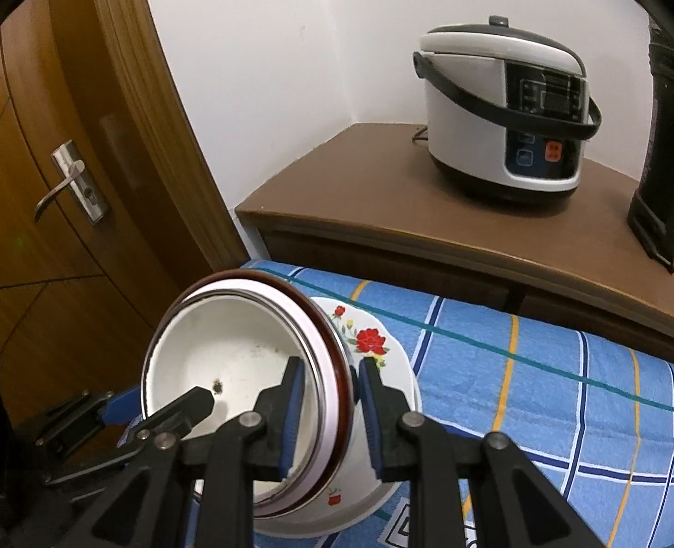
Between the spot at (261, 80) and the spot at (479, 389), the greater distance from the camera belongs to the spot at (261, 80).
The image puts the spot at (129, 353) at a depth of 0.436 meters.
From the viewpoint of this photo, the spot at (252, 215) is 0.370 meters away.
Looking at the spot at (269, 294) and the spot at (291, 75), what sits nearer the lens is the spot at (269, 294).
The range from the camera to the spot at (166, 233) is 0.366 meters.
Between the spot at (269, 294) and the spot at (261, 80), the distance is 0.386 meters.
